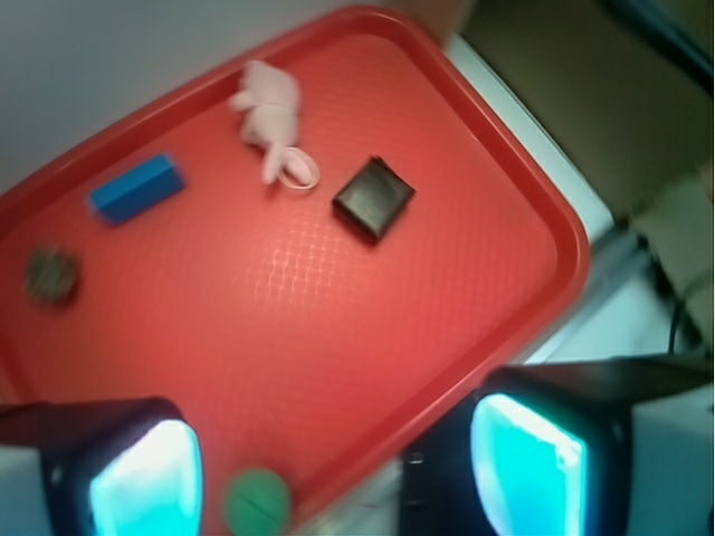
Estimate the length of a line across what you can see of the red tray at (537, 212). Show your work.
Physical size ≈ 32.9 cm
Opposite edges: (138, 110), (398, 453)
Size in pixels = √((398 − 138)² + (453 − 110)²) = 430 px
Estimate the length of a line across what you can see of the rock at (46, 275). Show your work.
Physical size ≈ 3.7 cm
Opposite edges: (26, 268), (75, 285)
Size in pixels = √((75 − 26)² + (285 − 268)²) = 52 px
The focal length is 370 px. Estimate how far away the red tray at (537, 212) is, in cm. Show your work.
Distance = focal length × physical size / size in pixels = 370 × 32.9 / 430 = 28.3 cm
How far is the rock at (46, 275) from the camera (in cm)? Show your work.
Distance = focal length × physical size / size in pixels = 370 × 3.7 / 52 = 26.3 cm
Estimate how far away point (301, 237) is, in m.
0.290
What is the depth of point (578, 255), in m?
0.290
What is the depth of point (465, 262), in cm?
29.8
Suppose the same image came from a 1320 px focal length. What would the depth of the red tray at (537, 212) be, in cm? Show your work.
Distance = focal length × physical size / size in pixels = 1320 × 32.9 / 430 = 101.0 cm
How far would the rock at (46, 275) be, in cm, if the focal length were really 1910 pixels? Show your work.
Distance = focal length × physical size / size in pixels = 1910 × 3.7 / 52 = 135.9 cm
